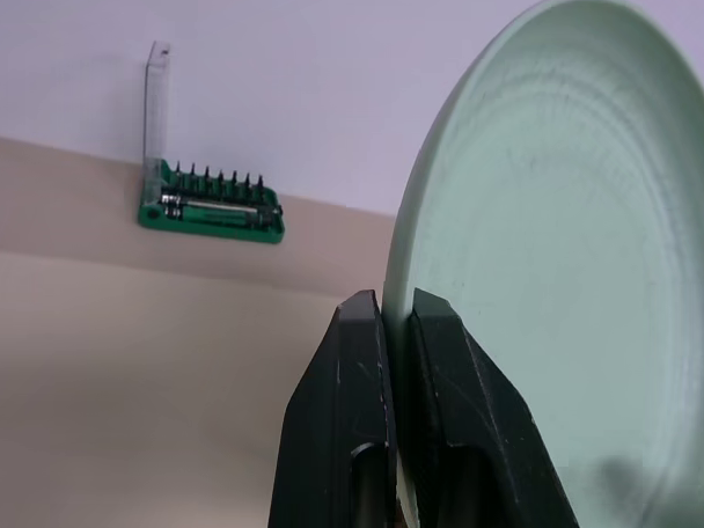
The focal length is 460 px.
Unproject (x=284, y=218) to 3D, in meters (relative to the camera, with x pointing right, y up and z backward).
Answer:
(-0.090, 0.061, -0.605)

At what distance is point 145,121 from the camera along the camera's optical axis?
50.7cm

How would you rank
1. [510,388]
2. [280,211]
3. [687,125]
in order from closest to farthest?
[510,388], [687,125], [280,211]

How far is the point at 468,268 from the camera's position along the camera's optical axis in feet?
0.404

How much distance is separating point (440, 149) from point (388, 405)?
0.163ft

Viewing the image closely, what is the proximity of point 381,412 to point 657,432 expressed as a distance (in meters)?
0.170

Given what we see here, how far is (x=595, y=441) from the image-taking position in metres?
0.160

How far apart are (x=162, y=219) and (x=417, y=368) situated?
0.477 metres

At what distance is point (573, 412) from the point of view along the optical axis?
0.151 m

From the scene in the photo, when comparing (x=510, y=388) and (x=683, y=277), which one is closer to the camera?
(x=510, y=388)

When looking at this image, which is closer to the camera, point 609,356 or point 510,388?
point 510,388

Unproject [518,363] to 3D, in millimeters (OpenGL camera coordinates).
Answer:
(49, -29, -134)

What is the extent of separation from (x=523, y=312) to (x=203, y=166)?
1.803 ft

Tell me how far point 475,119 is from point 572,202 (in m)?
0.054

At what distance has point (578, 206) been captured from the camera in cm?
15.3

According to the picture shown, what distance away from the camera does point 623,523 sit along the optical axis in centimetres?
15.8

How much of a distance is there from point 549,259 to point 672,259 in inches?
3.27

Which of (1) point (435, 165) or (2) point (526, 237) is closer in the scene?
(1) point (435, 165)

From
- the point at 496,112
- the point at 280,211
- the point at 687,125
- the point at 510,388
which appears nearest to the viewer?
the point at 510,388

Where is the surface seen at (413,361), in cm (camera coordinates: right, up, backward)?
(1.0, -1.6, -7.5)

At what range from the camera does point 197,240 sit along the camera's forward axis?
51.0cm

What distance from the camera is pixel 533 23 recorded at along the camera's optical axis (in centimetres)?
12.1

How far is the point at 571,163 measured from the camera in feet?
0.492
